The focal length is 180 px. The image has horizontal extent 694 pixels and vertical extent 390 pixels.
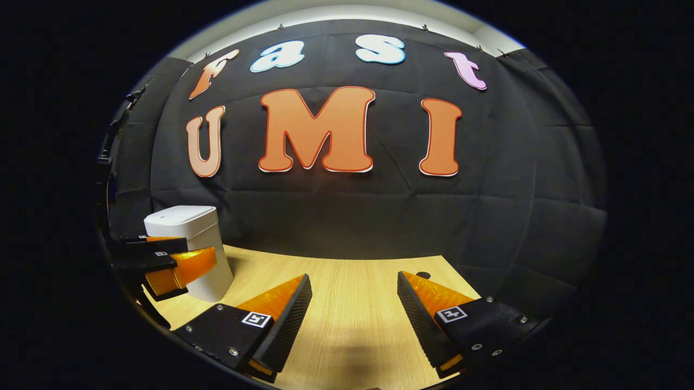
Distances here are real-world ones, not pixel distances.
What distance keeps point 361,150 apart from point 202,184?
0.62 metres

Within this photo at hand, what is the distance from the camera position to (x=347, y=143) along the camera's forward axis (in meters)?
0.47

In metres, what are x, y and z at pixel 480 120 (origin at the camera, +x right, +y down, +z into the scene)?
(0.496, -0.338, 0.439)

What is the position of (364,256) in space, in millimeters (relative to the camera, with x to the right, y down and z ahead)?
(60, 239, 609)

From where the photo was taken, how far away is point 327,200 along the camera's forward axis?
20.94 inches

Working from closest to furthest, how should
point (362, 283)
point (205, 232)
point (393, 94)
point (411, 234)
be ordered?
point (205, 232), point (393, 94), point (362, 283), point (411, 234)

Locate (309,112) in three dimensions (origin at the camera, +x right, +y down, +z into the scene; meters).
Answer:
(-0.114, -0.292, 0.441)

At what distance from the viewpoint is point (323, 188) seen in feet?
1.71

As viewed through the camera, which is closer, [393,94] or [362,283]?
[393,94]

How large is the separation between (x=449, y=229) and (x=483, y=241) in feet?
0.81

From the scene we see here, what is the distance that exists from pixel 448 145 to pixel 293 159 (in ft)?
1.62

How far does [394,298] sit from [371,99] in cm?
67.8

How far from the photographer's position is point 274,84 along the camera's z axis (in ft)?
1.37

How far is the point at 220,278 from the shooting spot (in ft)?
1.16

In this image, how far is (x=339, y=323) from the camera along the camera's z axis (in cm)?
33.5

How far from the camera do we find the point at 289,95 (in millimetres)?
425

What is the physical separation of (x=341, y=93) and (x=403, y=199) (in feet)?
1.39

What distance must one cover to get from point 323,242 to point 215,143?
576mm

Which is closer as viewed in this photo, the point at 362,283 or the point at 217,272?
the point at 217,272

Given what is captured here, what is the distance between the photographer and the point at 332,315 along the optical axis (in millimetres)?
362

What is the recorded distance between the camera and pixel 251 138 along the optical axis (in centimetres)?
46.9

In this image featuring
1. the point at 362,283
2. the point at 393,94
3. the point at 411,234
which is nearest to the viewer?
the point at 393,94

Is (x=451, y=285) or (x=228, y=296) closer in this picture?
(x=228, y=296)
